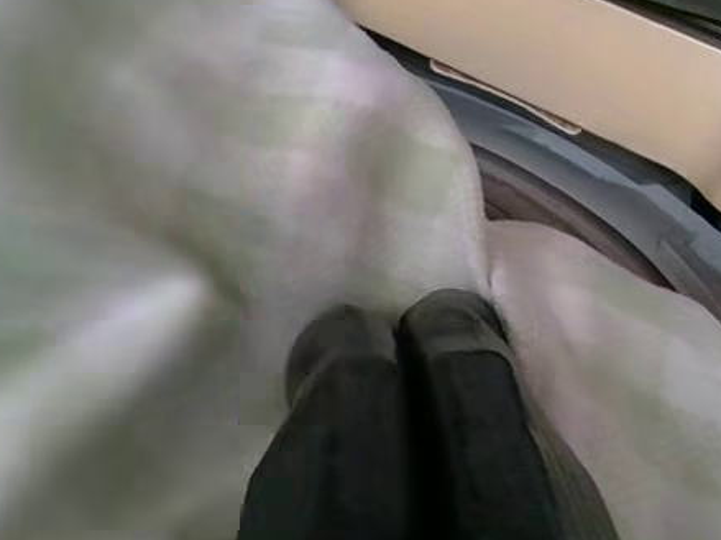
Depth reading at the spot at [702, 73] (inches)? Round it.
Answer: Roughly 13 inches.
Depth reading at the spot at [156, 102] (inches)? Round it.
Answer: Roughly 4 inches.
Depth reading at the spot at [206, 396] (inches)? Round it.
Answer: Roughly 4 inches.
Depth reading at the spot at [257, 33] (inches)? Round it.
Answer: Roughly 4 inches.
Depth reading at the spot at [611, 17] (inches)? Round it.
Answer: Roughly 13 inches.
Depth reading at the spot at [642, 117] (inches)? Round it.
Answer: Roughly 14 inches.
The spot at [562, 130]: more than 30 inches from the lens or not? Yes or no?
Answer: No.
